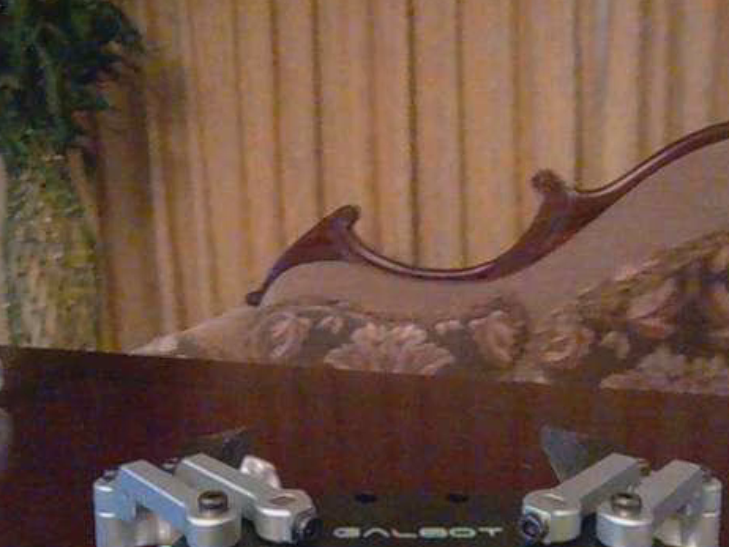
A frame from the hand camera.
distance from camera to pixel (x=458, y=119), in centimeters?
216.5cm or so.
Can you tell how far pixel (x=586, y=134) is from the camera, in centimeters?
Roughly 203.1cm from the viewpoint.
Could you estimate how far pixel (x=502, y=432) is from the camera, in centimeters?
Maybe 42.3cm.
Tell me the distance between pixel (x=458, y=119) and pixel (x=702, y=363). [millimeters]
About 1228mm.
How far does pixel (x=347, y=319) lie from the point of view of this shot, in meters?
It's about 1.574m away.
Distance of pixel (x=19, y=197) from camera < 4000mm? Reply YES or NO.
YES
